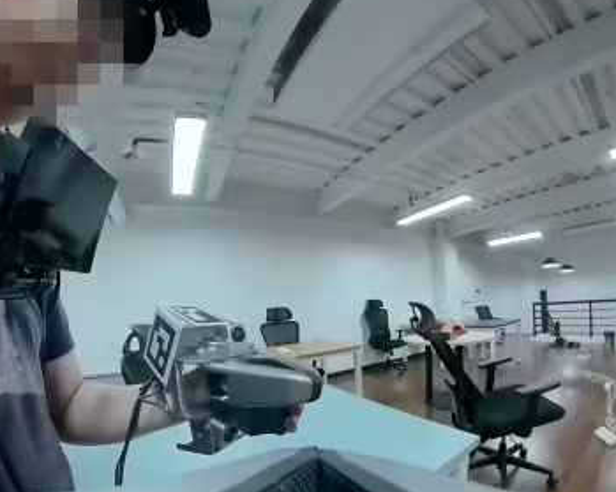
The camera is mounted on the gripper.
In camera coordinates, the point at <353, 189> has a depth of 11.4 ft.
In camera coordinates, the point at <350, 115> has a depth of 6.9 ft.
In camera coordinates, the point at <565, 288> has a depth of 14.2 ft.
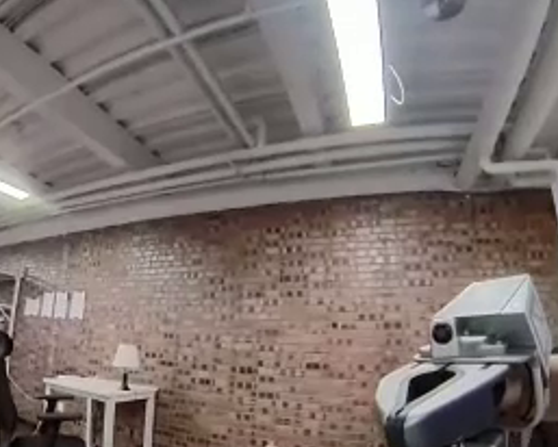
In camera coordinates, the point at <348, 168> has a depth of 8.2 ft.
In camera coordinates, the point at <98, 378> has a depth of 8.2 ft.
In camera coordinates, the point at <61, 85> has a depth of 6.8 ft.
